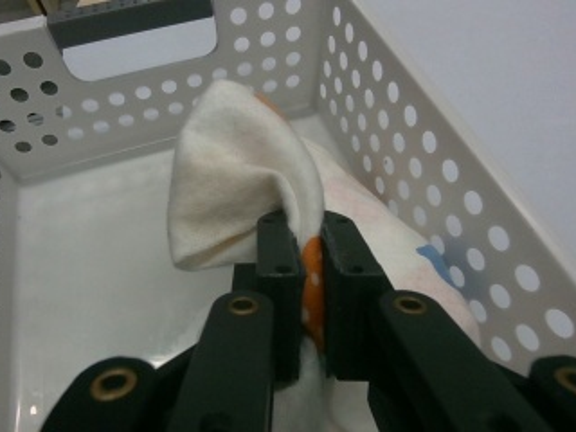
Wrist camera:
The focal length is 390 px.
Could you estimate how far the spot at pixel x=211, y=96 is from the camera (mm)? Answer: 126mm
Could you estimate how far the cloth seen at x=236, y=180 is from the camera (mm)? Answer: 122mm
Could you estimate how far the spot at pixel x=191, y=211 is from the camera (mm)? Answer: 130mm
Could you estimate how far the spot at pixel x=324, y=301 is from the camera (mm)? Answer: 92mm
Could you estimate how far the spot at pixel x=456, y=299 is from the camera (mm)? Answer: 137mm
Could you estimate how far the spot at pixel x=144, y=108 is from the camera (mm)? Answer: 224mm
